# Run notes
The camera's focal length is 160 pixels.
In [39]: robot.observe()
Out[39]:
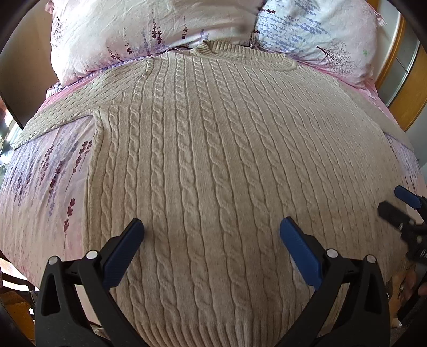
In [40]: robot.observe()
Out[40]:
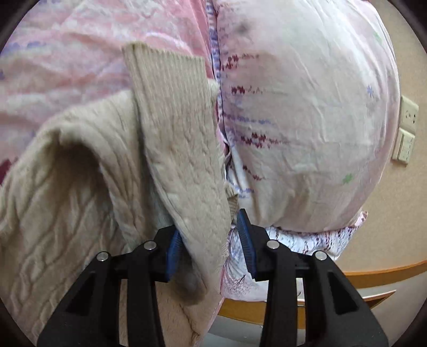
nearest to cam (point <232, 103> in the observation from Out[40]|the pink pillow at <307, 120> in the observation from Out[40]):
pink pillow at <307, 120> in the observation from Out[40]
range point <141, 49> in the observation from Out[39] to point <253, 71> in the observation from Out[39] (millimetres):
232
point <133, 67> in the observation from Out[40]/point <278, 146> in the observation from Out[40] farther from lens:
point <278, 146> in the observation from Out[40]
